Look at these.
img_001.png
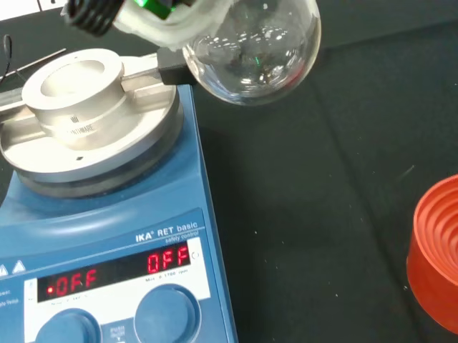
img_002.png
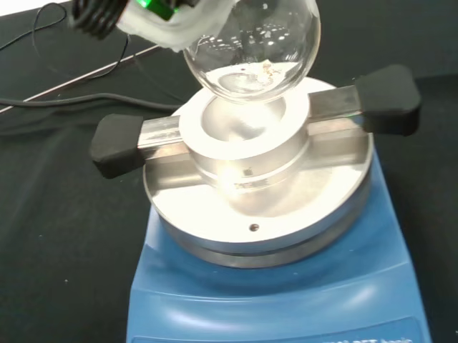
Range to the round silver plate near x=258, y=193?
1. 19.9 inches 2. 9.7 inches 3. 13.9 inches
2
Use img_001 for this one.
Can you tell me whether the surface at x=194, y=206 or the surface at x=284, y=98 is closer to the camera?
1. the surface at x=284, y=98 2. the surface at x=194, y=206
2
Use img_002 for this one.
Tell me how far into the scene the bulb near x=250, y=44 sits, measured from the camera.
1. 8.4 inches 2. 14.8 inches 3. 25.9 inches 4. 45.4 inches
1
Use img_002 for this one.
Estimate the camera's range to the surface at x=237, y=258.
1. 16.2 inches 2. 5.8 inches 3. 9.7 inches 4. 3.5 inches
3
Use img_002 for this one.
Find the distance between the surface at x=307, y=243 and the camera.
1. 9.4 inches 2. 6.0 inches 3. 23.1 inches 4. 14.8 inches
1
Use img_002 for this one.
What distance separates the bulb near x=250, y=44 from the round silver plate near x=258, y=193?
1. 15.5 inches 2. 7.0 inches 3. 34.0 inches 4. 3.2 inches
4
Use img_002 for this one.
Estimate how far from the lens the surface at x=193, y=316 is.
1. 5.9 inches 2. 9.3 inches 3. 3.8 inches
2
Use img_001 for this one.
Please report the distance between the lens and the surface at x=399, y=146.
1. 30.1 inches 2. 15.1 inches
2
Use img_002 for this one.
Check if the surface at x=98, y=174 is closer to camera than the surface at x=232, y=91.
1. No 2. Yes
1
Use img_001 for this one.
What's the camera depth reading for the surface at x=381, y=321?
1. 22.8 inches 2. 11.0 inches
2
